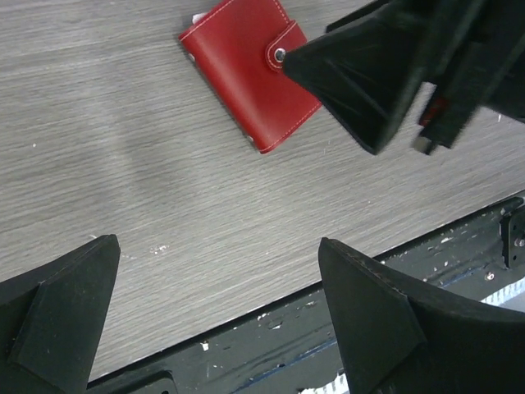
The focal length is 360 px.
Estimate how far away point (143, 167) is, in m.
0.254
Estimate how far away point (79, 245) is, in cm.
24.7
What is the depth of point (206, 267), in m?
0.286
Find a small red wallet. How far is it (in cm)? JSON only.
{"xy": [239, 40], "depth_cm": 24.6}
